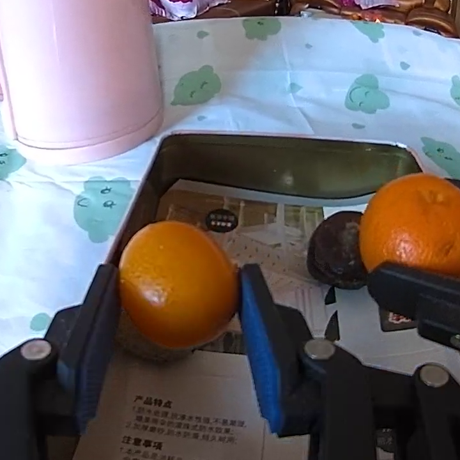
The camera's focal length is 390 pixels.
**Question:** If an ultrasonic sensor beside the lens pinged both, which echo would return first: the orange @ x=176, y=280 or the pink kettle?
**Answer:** the orange

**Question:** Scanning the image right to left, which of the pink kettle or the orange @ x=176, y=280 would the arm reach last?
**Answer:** the pink kettle

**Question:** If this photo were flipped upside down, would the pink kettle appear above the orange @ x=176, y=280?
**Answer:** no

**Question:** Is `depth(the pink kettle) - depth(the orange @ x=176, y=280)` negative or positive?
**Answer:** positive

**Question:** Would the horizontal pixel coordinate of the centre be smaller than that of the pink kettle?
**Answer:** no

